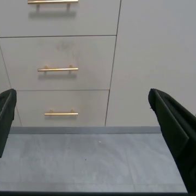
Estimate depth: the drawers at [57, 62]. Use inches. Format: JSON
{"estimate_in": 26.0}
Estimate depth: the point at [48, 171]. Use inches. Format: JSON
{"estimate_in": 30.7}
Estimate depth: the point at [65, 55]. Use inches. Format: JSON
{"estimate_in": 25.4}
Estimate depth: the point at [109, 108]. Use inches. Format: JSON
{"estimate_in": 33.6}
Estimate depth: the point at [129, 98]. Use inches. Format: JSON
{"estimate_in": 32.7}
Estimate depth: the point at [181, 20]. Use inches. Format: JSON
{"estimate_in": 24.9}
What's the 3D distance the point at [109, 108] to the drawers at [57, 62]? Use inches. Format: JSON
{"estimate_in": 13.1}
